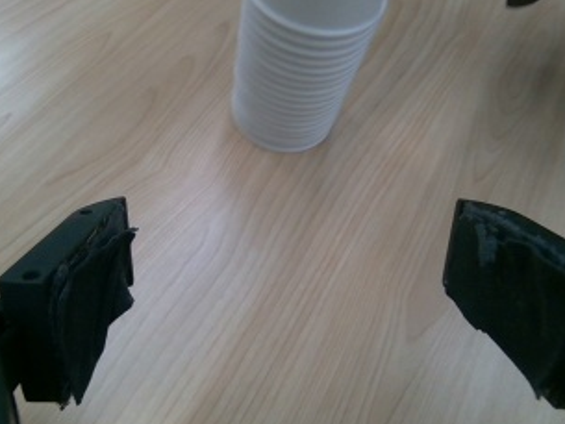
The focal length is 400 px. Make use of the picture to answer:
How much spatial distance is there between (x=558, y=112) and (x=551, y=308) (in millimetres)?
330

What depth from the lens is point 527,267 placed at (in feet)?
0.253

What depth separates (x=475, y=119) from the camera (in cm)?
31.8

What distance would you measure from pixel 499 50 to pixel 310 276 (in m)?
0.277

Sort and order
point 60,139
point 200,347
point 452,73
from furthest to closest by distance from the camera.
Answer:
point 452,73 → point 60,139 → point 200,347

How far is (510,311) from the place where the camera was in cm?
8.2

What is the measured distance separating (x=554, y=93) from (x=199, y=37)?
0.293 m

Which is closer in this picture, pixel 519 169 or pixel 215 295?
pixel 215 295

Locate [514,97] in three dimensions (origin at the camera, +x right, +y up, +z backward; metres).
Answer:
(0.184, 0.092, -0.338)

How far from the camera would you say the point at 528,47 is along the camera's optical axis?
37.2 centimetres

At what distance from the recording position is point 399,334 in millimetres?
228

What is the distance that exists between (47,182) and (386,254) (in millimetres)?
209

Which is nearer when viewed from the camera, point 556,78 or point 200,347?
point 200,347

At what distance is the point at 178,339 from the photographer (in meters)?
0.204

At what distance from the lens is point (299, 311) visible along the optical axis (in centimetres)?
22.3

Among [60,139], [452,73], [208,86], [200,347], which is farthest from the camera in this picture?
[452,73]

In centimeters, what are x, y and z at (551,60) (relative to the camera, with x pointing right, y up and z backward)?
(23.2, 13.2, -36.9)

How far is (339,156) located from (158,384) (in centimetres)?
18.0

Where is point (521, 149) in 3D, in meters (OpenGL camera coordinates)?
(0.176, 0.047, -0.312)

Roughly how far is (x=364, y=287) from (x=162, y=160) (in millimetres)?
146

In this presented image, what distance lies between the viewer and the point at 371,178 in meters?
0.274

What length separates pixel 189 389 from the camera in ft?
0.636

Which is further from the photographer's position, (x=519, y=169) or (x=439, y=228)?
(x=519, y=169)
